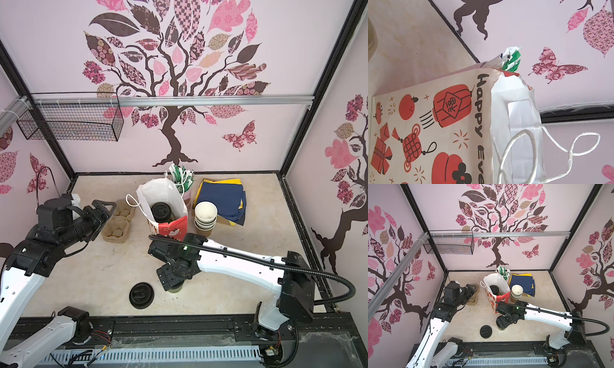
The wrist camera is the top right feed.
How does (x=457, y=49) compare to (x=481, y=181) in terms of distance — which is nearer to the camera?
(x=481, y=181)

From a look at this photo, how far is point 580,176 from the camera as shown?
845mm

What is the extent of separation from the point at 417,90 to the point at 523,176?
0.610ft

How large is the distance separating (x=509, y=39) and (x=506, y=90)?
0.41 meters

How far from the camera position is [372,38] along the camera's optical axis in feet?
1.01

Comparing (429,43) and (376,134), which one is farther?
(429,43)

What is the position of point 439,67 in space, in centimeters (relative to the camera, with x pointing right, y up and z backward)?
(-14.2, 6.0, -53.8)

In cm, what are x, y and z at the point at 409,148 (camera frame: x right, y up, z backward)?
(-11.6, -7.5, -27.3)

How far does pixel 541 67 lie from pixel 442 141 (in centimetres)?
61.5

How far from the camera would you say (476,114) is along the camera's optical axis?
0.761 ft

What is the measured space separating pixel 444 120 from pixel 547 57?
579 mm

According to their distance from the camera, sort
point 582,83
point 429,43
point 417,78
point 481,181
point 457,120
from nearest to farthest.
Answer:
point 481,181
point 457,120
point 417,78
point 429,43
point 582,83

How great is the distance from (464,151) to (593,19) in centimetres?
54.8

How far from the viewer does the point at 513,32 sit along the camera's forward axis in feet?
2.25

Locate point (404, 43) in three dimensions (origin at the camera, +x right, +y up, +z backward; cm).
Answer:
(-19.7, 10.4, -44.7)

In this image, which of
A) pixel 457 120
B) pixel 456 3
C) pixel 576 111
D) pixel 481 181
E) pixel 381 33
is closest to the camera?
pixel 481 181

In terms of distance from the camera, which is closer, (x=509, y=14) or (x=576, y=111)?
(x=509, y=14)

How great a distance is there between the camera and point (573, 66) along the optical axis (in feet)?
2.58

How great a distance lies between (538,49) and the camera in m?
0.73

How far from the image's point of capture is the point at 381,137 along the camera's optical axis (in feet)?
1.02

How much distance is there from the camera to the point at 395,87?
0.40m

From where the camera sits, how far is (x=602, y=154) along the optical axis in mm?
857

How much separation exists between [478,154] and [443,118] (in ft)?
0.23
